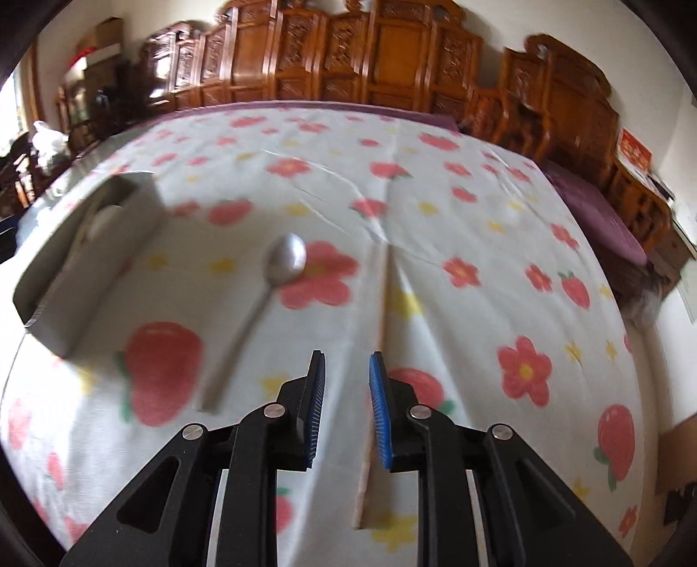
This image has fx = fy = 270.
Not the pixel distance, the real one: how far is the wooden chopstick @ [380, 314] from the surface at [479, 95]?
=> Approximately 96.5cm
What's the distance to the wooden chopstick @ [380, 314] from the camera position?
=> Approximately 18.4cm
Say whether the surface at [181, 216] sits closer to the lens than the surface at [289, 438] does. Answer yes or no.
=> No
Give the depth of the surface at [371, 142] relative to the camera.
=> Approximately 37.6cm
How far off is the surface at [371, 142] from the surface at [344, 263]?
=> Approximately 27.5cm
Identify the one closer to the camera: the surface at [344, 263] or the surface at [479, 95].
=> The surface at [344, 263]
